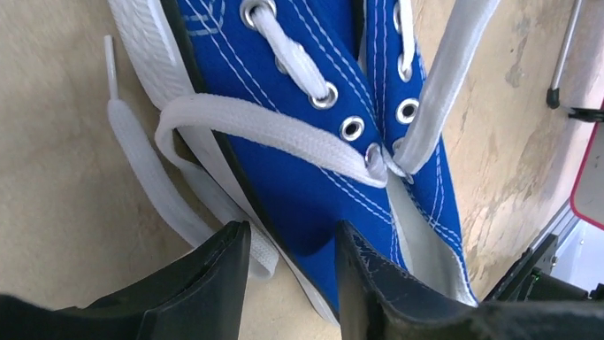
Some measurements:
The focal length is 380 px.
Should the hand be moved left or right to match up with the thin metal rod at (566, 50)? right
